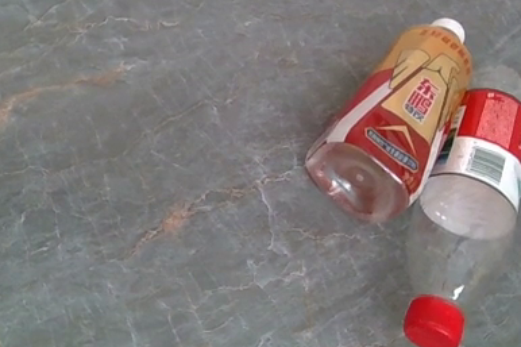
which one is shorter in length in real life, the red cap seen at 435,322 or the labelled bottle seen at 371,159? The red cap
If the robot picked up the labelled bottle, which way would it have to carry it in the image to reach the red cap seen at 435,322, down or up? Down
